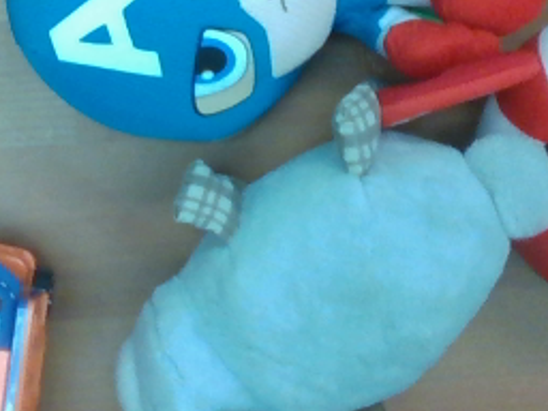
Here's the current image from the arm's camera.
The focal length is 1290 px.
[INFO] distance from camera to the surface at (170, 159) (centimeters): 40.6
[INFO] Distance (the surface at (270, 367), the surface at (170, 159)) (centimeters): 8.8
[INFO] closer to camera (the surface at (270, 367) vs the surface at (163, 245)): surface at (270, 367)
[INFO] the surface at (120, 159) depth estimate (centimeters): 40.5
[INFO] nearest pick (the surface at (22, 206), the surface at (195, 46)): surface at (195, 46)
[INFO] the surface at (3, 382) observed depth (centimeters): 35.4
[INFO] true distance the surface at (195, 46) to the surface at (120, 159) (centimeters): 8.4
